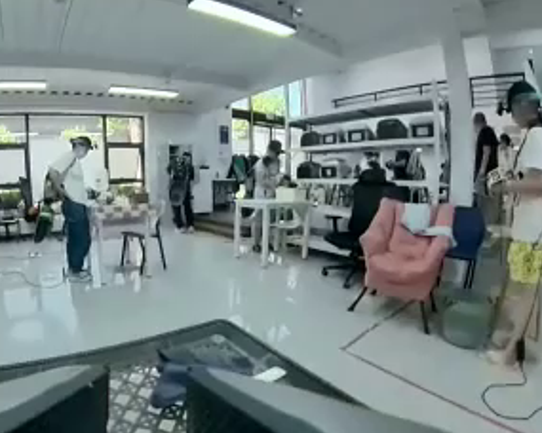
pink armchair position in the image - (x=404, y=253)
